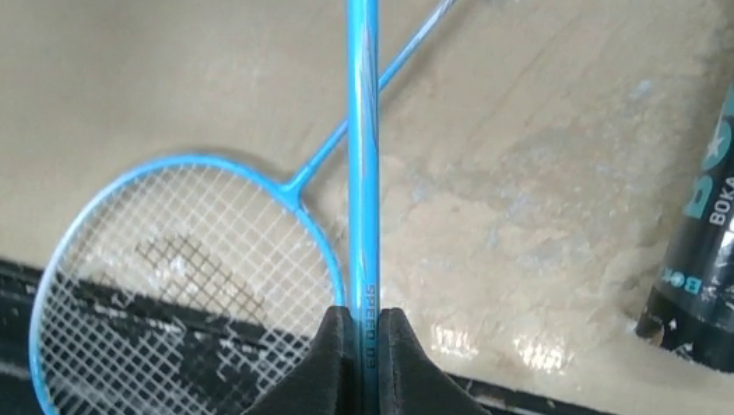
What depth would a depth sensor at the camera report for point (190, 62)?
Answer:
About 40.3 cm
I'd like the distance from the camera to point (364, 91).
Answer:
About 13.3 cm
Estimate depth: point (618, 289).
Answer:
About 38.6 cm
